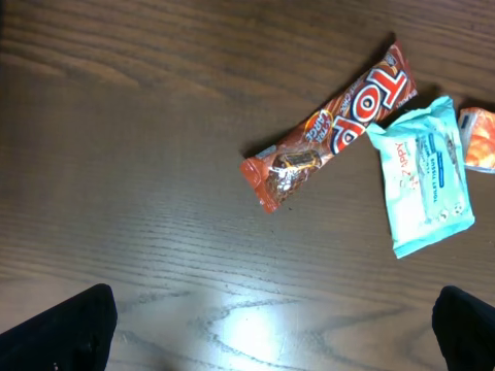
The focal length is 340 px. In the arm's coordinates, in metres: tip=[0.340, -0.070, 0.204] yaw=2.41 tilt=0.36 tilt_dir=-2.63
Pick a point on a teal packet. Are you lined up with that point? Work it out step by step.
Teal packet: pixel (418, 144)
Going straight down, the gripper lands at: (243, 196)
Gap right in the image ≈ 0.144 m
Gap up in the image ≈ 0.047 m
Image right, in the arm's axes = (cos(yaw), sin(yaw)) = (cos(2.41), sin(2.41)) = (-0.744, 0.668)
Image up, in the arm's axes = (-sin(yaw), cos(yaw)) = (-0.668, -0.744)
Move = gap right * image right + gap up * image up = 0.144 * (-0.744, 0.668) + 0.047 * (-0.668, -0.744) = (-0.139, 0.061) m
Target = tip + move = (0.340, -0.070) + (-0.139, 0.061) = (0.201, -0.009) m
Length of the move = sqrt((-0.139)^2 + 0.061^2) = 0.152 m
Lined up (within 0.02 m)? 0.152 >= 0.02, so no
